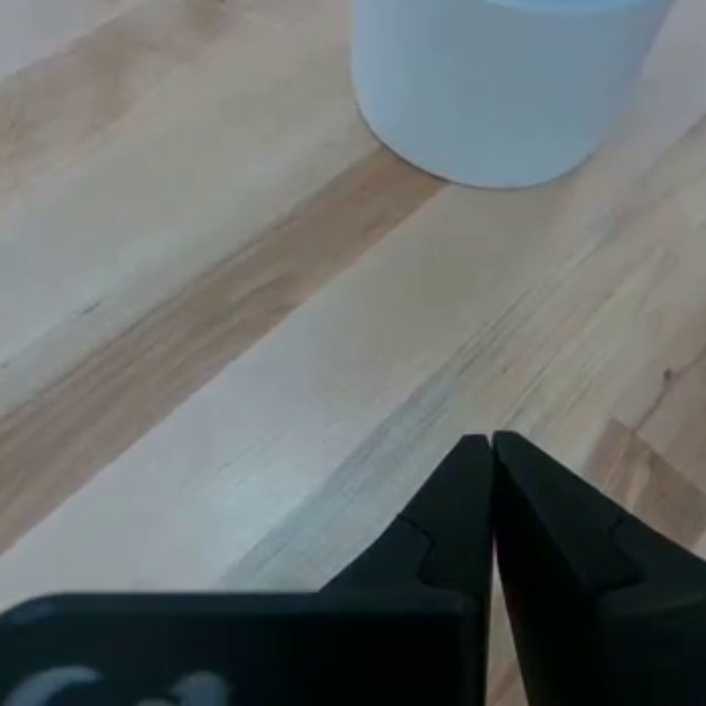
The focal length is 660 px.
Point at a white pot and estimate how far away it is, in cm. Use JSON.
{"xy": [496, 67], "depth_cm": 17.8}
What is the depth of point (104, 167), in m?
0.210
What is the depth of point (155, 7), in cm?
23.9
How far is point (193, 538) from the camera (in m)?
0.170
